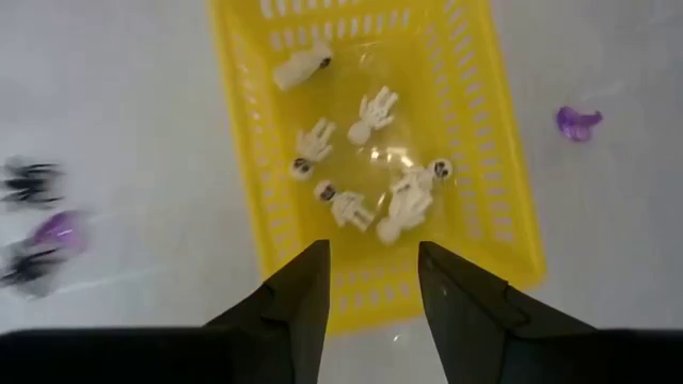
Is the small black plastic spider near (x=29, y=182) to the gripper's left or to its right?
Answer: Confirmed: left.
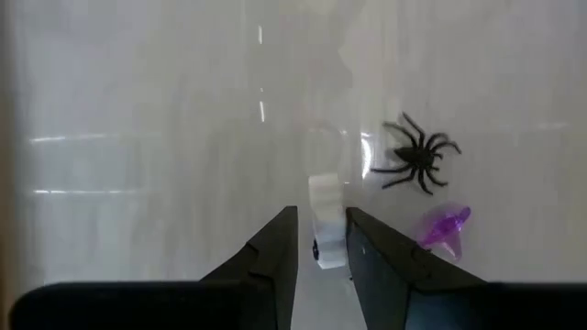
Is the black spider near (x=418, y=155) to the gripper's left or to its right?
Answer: Confirmed: right.
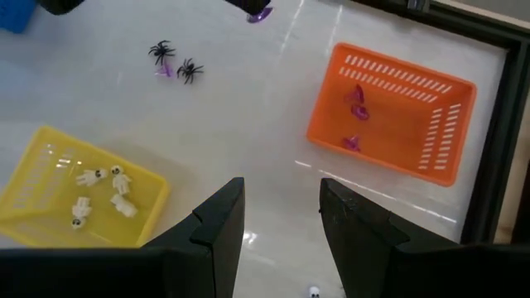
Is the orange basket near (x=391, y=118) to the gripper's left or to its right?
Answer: Confirmed: right.
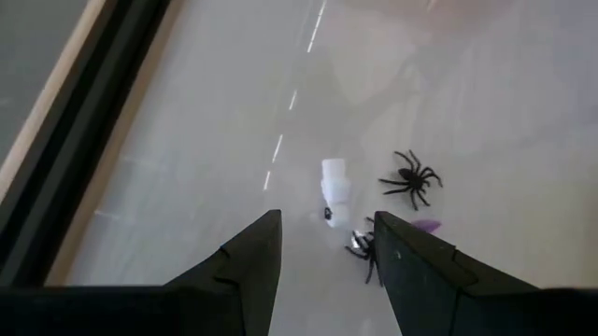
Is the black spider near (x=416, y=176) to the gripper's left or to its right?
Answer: Confirmed: right.
